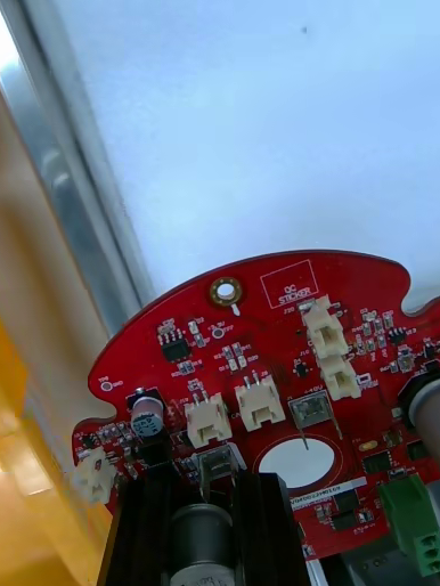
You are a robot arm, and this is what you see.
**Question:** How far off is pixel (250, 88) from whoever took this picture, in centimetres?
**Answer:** 19.2 cm

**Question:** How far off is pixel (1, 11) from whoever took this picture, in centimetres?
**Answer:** 14.2 cm

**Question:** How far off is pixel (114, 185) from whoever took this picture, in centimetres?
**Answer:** 19.7 cm

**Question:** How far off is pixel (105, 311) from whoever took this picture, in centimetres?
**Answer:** 19.2 cm

